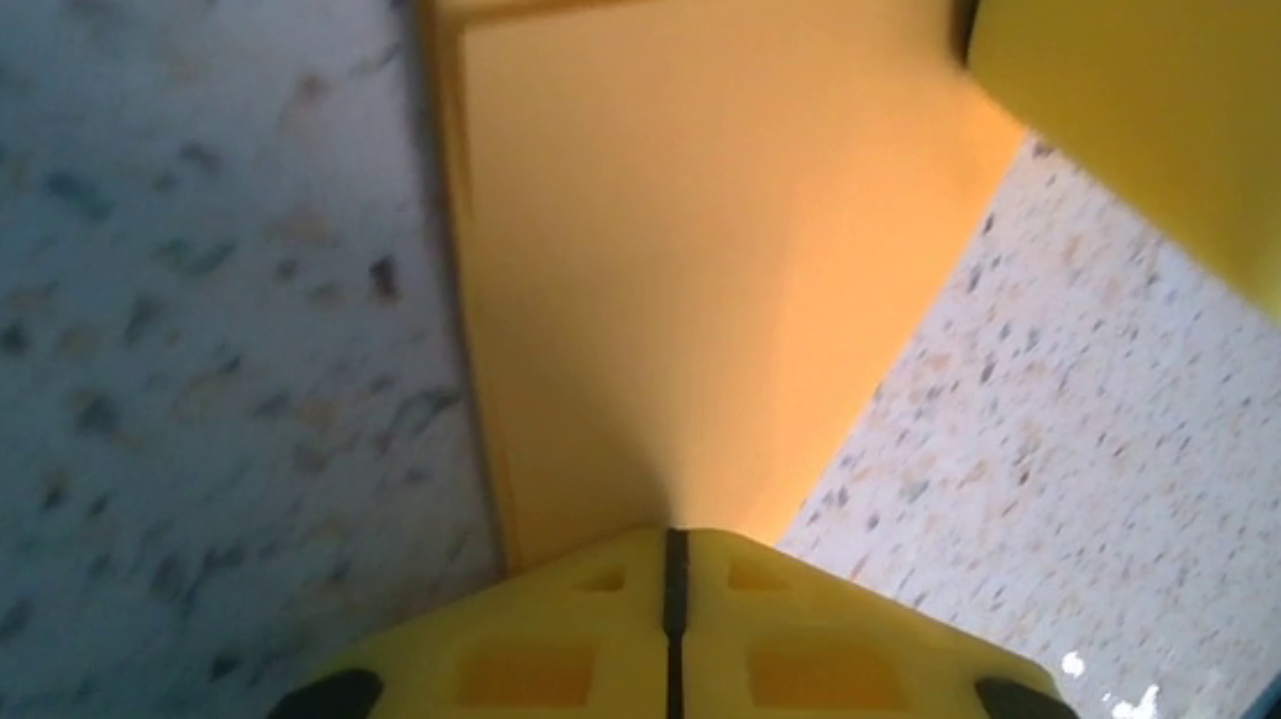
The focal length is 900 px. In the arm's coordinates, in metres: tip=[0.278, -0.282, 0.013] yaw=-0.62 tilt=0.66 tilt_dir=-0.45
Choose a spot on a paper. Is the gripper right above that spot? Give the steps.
Paper: pixel (726, 155)
Where the gripper would land: (661, 564)
Gap right in the image ≈ 0.005 m
Gap up in the image ≈ 0.044 m
Image right, in the arm's axes = (cos(yaw), sin(yaw)) = (cos(-0.62), sin(-0.62)) = (0.814, -0.581)
Image up, in the arm's axes = (-sin(yaw), cos(yaw)) = (0.581, 0.814)
Move = gap right × image right + gap up × image up = 0.005 × (0.814, -0.581) + 0.044 × (0.581, 0.814) = (0.030, 0.033) m
Target = tip + move = (0.278, -0.282) + (0.030, 0.033) = (0.308, -0.249) m
Length of the move = √(0.030² + 0.033²) = 0.045 m
Lined up (within 0.02 m)? 0.045 ≥ 0.02, so no
